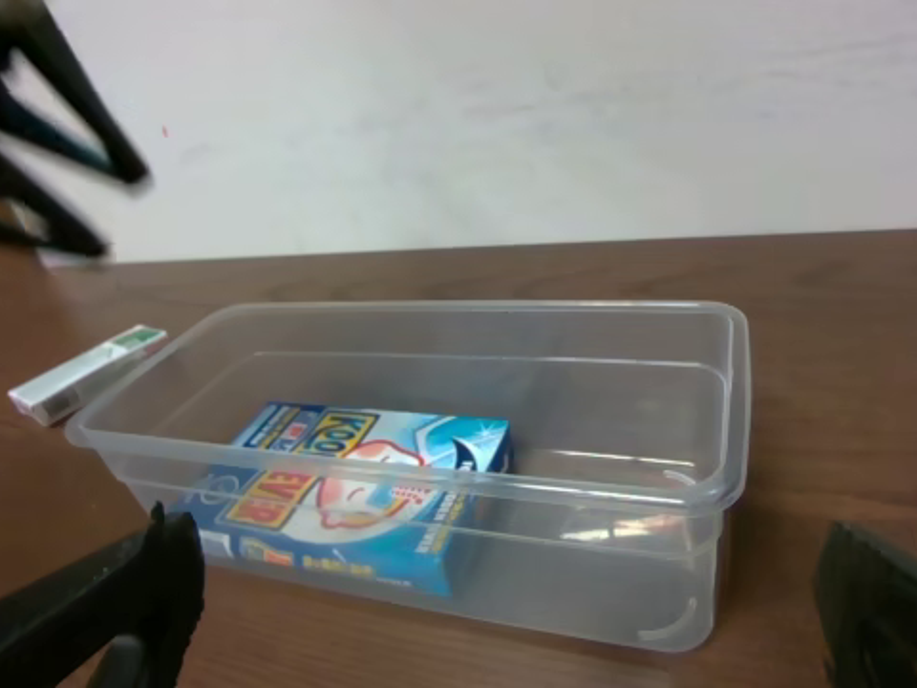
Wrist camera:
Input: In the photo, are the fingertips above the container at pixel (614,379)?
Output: no
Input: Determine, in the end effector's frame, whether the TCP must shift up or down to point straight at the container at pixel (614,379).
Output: down
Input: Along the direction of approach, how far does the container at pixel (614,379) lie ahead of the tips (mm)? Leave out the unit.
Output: 223
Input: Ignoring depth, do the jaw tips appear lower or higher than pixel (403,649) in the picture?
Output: higher
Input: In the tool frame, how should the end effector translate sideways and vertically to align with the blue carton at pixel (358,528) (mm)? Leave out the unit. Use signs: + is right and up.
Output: (-69, -122)
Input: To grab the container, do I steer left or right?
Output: right
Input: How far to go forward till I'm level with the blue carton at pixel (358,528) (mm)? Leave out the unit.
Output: 147
